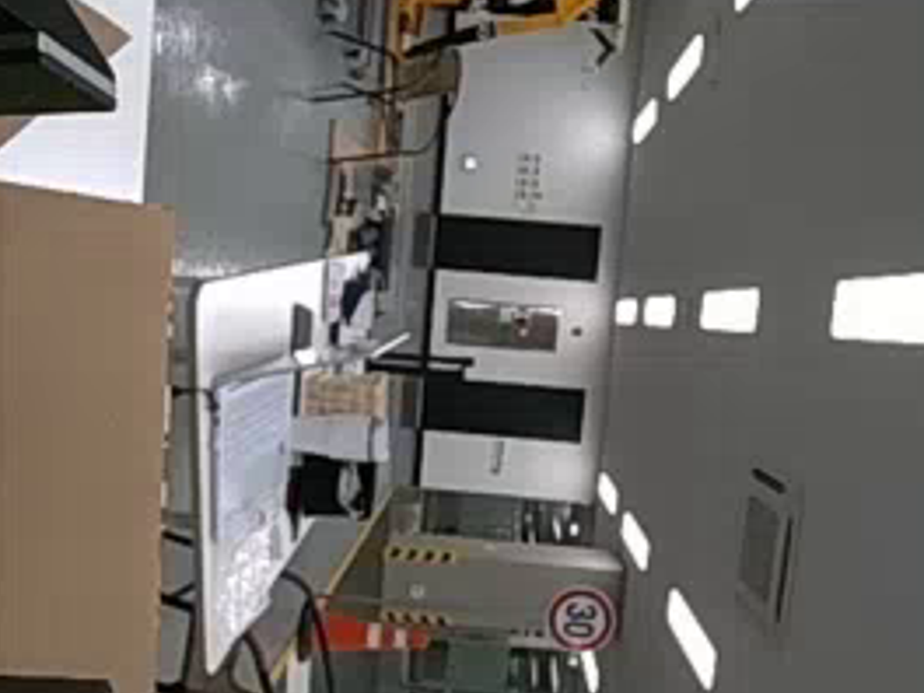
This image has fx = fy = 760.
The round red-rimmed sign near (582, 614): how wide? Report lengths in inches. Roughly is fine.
I'd estimate 17 inches.
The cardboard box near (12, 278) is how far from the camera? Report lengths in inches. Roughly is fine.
It's about 11 inches away.
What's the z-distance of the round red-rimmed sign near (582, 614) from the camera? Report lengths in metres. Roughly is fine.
5.00 metres or so.
